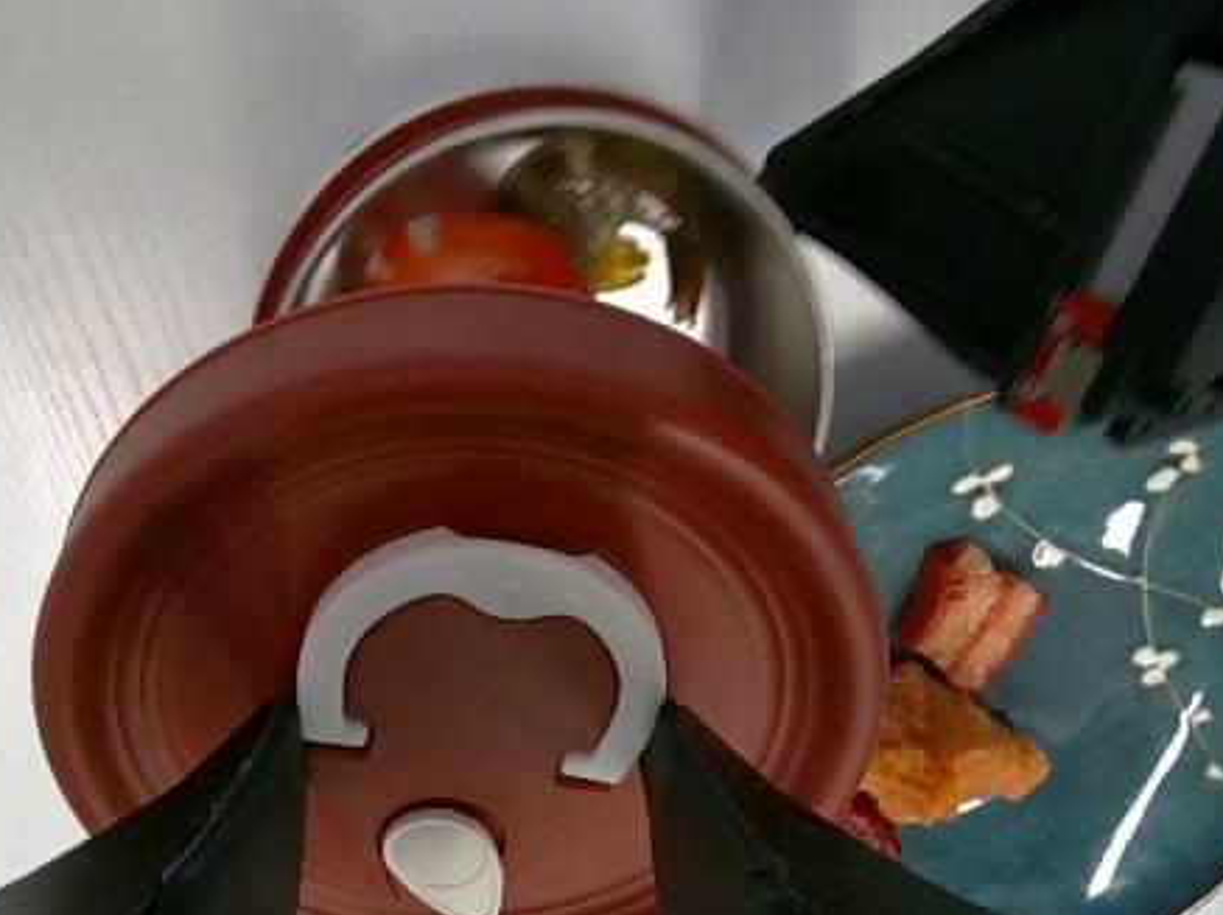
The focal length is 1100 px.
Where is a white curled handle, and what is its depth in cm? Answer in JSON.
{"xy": [519, 583], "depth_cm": 12.8}
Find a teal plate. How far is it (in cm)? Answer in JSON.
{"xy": [1185, 675], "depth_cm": 31.6}
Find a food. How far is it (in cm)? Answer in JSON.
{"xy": [966, 619], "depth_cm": 28.6}
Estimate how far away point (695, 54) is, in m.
0.23
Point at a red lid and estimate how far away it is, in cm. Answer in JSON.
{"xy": [544, 418], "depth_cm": 11.9}
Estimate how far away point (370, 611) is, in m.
0.13
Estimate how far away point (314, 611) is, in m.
0.13
